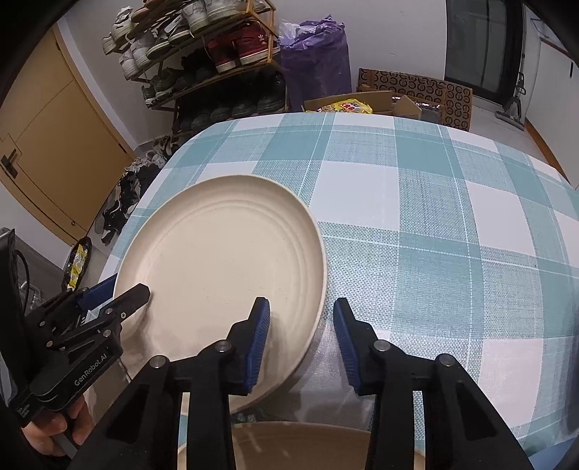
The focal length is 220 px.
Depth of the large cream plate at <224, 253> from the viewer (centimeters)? That's 17.6 centimeters.
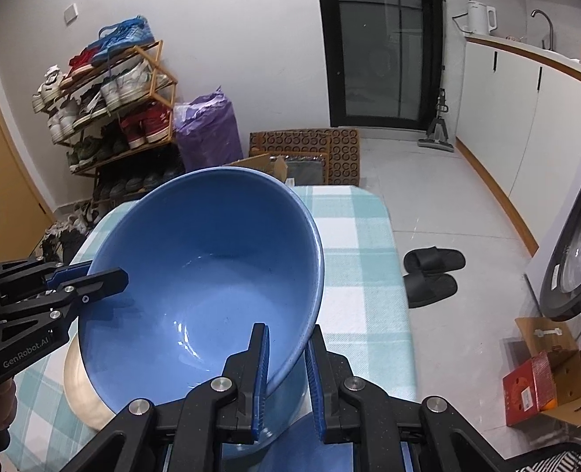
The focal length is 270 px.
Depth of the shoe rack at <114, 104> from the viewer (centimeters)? That's 81.2 centimeters.
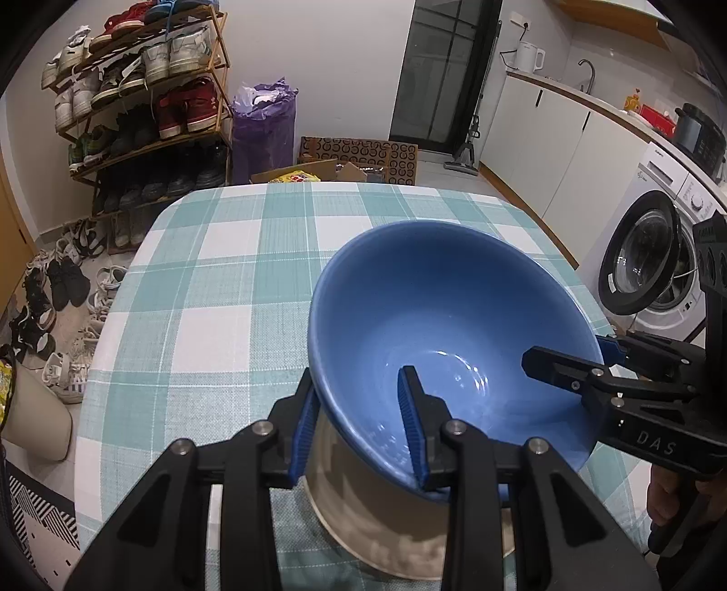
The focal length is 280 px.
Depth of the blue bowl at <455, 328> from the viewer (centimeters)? That's 19.9 centimeters.
